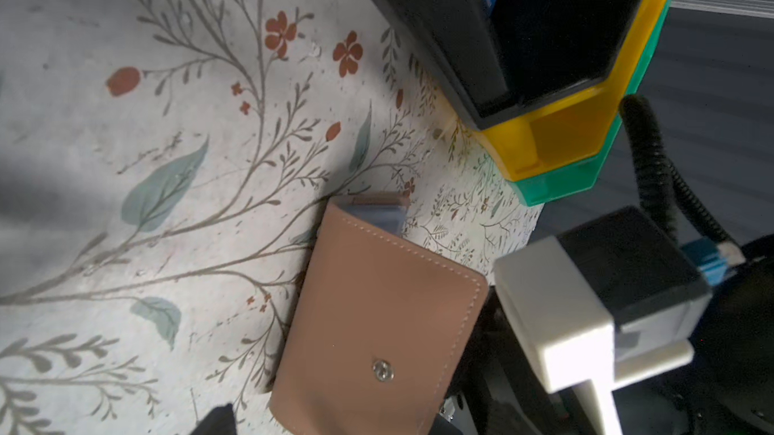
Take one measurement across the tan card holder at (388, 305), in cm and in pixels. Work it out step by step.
Real size ≈ 7.4 cm
Edges: (294, 314), (449, 380)
Size in the image = √((449 - 294)² + (380 - 314)²) = 168 px
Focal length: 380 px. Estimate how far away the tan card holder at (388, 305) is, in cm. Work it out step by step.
Distance from the camera = focal length × real size / size in the image = 380 × 7.4 / 168 = 16.7 cm
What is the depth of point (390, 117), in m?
0.193
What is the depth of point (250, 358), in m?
0.174
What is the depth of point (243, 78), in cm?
12.0
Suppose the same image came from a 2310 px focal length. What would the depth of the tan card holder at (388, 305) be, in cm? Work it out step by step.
Distance from the camera = focal length × real size / size in the image = 2310 × 7.4 / 168 = 101.8 cm
